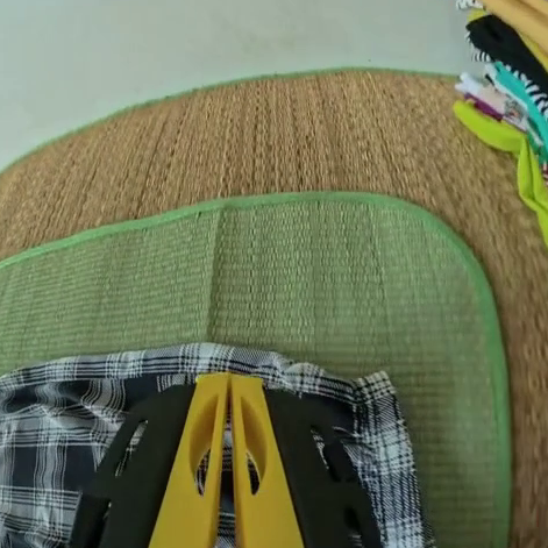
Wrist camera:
> Is it the spot at x=190, y=219 or the spot at x=329, y=299 that's farther from the camera?
1) the spot at x=190, y=219 2) the spot at x=329, y=299
1
> What distance is the spot at x=69, y=339 from the camera at?
1) 0.847 m 2) 0.476 m 3) 1.507 m 4) 0.268 m
4
> Please report the distance between the lens and the spot at x=41, y=332.
1) 0.981 m 2) 0.427 m 3) 0.282 m 4) 0.647 m
3
> How far into the scene is the spot at x=296, y=372, counting from the camera?
1) 0.207 m 2) 0.125 m 3) 0.342 m
1
> camera to the spot at x=101, y=356 distance pls
1) 0.146 m 2) 0.237 m
2
